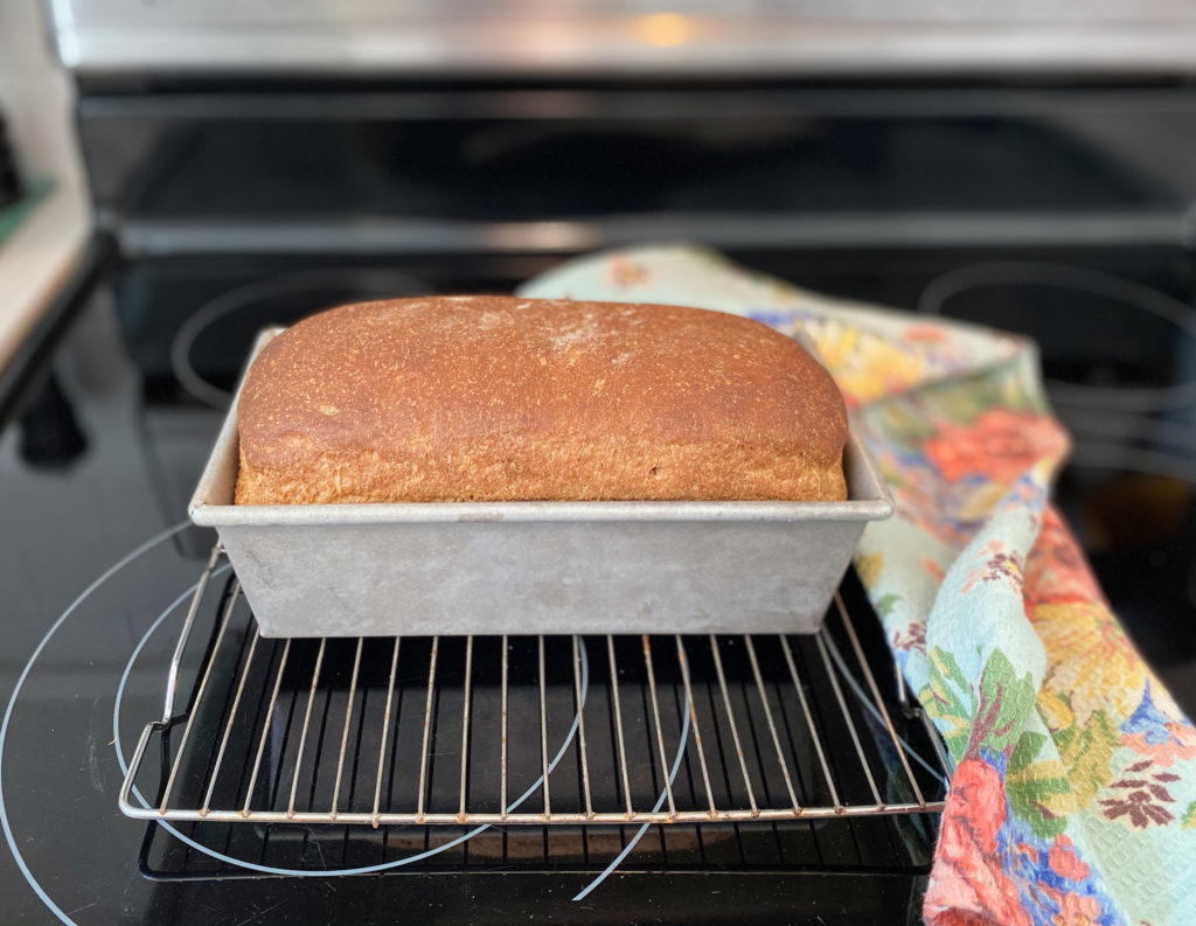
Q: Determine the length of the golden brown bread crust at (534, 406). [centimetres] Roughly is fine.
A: about 20 cm
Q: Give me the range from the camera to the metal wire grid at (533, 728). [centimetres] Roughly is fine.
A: about 46 cm
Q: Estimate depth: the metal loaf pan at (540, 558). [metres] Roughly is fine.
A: about 0.45 m
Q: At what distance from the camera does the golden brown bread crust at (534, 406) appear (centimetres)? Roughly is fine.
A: about 45 cm
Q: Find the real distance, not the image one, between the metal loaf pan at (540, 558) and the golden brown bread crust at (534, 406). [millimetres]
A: about 51 mm
